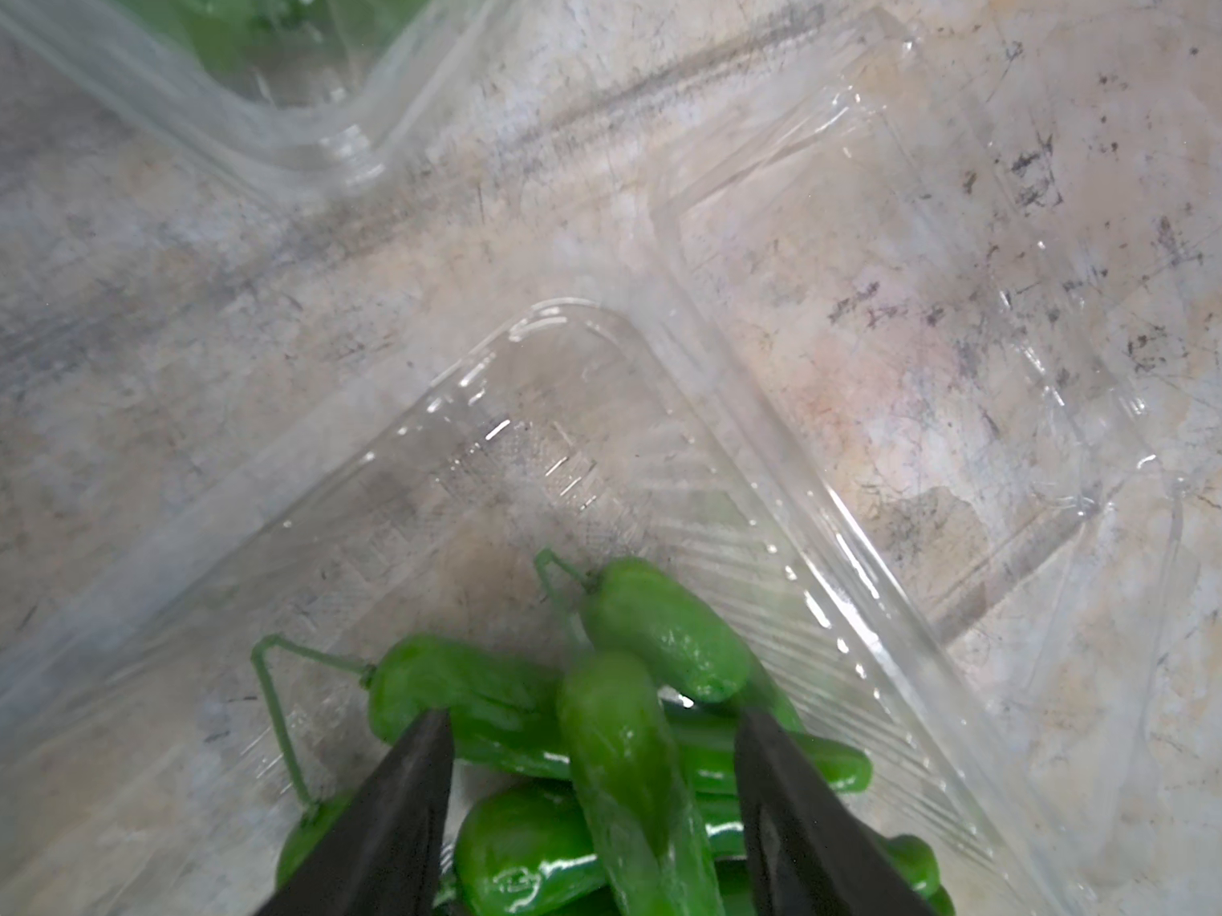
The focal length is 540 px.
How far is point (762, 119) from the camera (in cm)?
14.8
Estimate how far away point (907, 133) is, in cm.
16.0
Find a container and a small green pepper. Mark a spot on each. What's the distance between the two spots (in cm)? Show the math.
Container: at (83, 799), depth ≈ 11.0 cm
Small green pepper: at (629, 782), depth ≈ 9.4 cm
Offset in the image plane ≈ 11.2 cm
Depth offset = 11.0 − 9.4 = 1.6 cm
Distance = √(offset in the image plane² + depth offset²) = √(11.2² + 1.6²) = 11.3 cm
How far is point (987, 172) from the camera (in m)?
0.167
